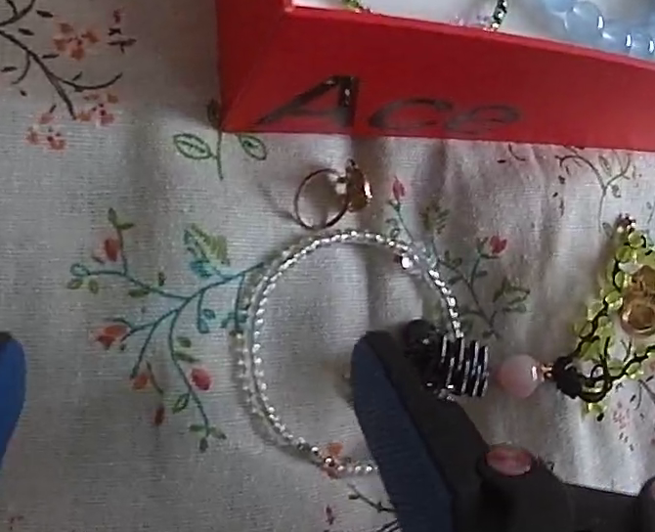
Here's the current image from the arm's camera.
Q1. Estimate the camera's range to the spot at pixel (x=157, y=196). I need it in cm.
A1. 13.5 centimetres.

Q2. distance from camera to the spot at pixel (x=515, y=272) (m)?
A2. 0.169 metres.

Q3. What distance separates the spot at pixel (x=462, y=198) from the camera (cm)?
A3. 16.8 centimetres.

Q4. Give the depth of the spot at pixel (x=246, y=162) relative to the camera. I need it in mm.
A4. 147 millimetres.

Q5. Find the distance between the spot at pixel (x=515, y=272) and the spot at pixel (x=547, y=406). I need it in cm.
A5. 4.0 centimetres.

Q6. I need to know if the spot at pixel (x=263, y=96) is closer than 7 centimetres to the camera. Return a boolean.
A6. False

